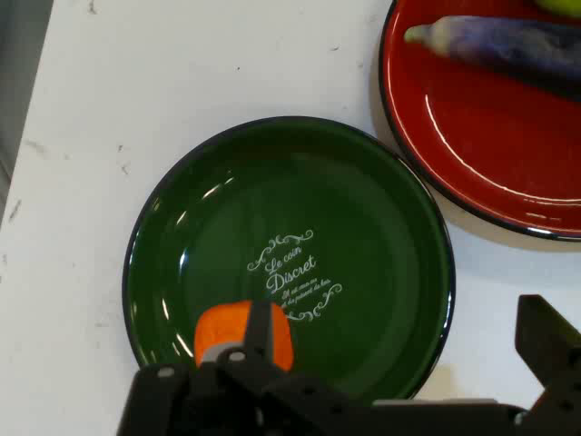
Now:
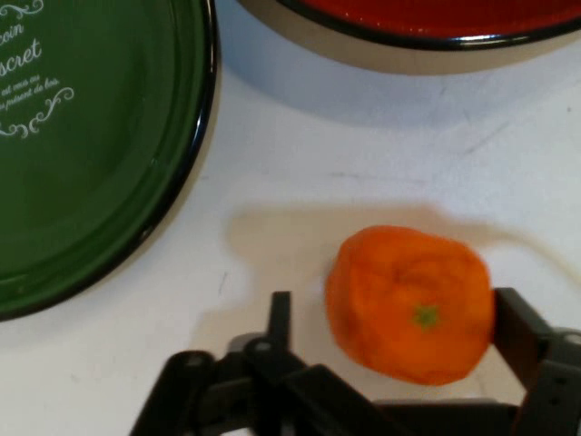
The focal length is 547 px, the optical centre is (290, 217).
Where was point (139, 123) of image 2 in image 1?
[393, 303]
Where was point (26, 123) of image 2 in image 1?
[311, 310]
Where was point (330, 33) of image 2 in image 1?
[510, 232]
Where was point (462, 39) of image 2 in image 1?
out of view
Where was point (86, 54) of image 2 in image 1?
[347, 261]
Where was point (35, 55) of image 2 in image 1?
[312, 265]
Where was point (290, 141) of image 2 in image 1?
[496, 304]
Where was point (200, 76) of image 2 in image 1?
[446, 273]
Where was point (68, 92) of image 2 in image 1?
[338, 287]
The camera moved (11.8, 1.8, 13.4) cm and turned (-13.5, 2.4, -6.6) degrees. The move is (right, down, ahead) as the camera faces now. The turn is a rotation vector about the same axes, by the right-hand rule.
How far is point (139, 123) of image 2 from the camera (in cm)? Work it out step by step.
Match in image 1: (393, 303)
Lens distortion: small
With the camera's turn undone = (393, 303) rotated by (13.5, -2.4, 6.6) degrees = (365, 183)
Disparity in x = 365 - 139 = 226 px
Pixels from centre = 365 - 290 = 75 px
Depth = (focal length * move right - pixels from centre * move ahead) / disparity = (547 * 11.8 - 75 * 13.4) / 226 = (6454.6 - 1005) / 226 = 5449.6 / 226 = 24.1 cm
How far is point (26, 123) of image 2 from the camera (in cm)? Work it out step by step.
Match in image 1: (311, 310)
Lens distortion: small
With the camera's turn undone = (311, 310) rotated by (13.5, -2.4, 6.6) degrees = (285, 181)
Disparity in x = 285 - 26 = 259 px
Pixels from centre = 285 - 290 = -5 px
Depth = (focal length * move right - pixels from centre * move ahead) / disparity = (547 * 11.8 - (-5) * 13.4) / 259 = (6454.6 - (-67)) / 259 = 6521.6 / 259 = 25.2 cm
